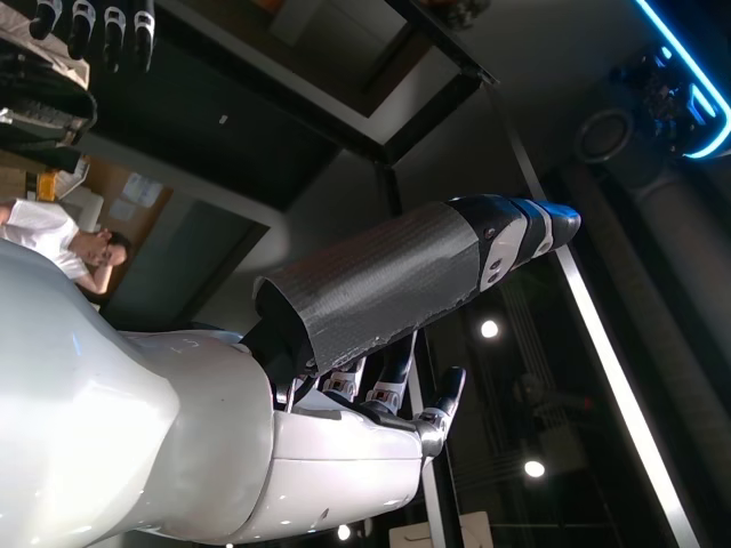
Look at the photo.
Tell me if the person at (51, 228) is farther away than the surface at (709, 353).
Nope
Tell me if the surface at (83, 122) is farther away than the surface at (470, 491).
Nope
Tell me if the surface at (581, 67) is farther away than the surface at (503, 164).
Nope
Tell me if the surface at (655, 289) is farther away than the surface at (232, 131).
Nope
